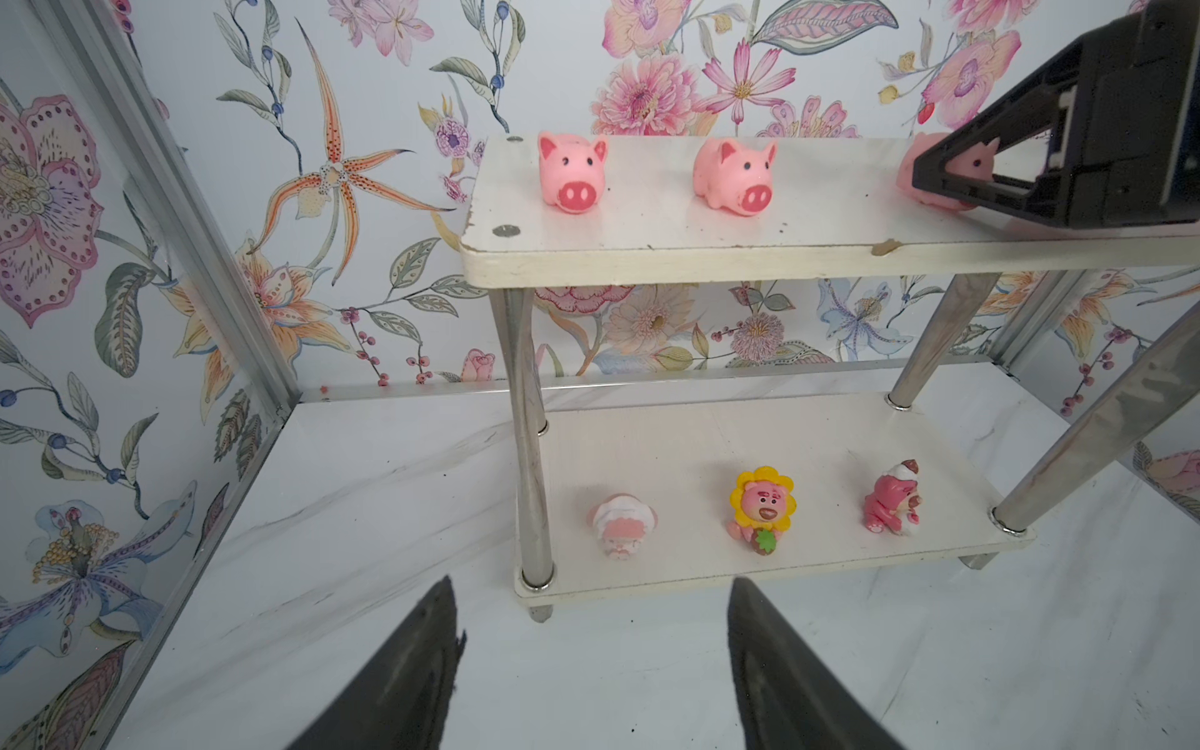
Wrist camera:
- Reading the photo as a north-up map, which of the whitish round-headed figurine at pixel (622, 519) or the pink pig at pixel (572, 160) would you reach first when walking in from its southern edge?
A. the whitish round-headed figurine
B. the pink pig
- A
- When painting this scene from back to front, would the whitish round-headed figurine be painted after the pink pig?
A. no
B. yes
- A
